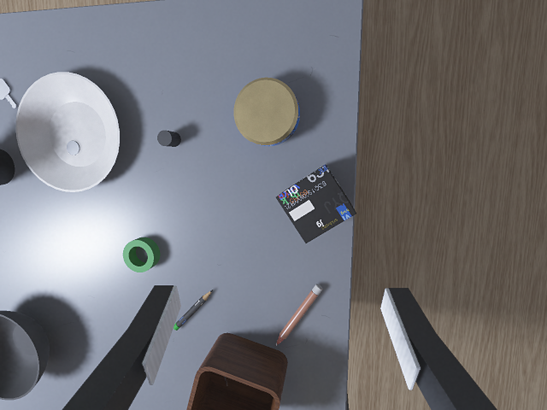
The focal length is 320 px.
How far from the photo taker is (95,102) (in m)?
0.468

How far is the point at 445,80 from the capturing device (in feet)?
4.014

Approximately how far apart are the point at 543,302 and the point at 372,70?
45.86 inches

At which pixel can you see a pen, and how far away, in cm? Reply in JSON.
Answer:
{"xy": [191, 311], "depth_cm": 49.0}

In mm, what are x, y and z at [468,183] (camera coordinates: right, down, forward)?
(780, -87, 1261)

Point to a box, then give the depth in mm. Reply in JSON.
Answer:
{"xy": [315, 204], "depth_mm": 353}

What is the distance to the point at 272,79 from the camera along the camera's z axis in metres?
0.398

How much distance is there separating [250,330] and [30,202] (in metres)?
0.419

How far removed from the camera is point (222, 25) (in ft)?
1.414

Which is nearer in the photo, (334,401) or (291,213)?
(291,213)

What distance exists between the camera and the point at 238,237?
47.0 cm

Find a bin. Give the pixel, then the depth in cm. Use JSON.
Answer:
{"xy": [242, 368], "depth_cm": 42.7}

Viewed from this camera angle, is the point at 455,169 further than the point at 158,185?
Yes

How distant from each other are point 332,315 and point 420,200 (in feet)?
3.288

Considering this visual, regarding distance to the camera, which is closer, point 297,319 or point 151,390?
point 297,319

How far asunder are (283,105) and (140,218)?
280 millimetres

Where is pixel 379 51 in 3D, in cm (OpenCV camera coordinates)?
(42.0, -60.5, 124.7)

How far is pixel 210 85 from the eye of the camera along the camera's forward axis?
0.445 metres

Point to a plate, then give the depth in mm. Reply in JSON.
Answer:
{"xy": [61, 122], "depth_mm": 487}

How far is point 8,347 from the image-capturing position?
1.850ft

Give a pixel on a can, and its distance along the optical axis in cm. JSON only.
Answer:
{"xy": [267, 112], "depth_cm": 40.3}

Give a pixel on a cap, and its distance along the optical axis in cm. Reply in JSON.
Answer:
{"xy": [168, 138], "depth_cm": 43.6}

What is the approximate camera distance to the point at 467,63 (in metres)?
1.203
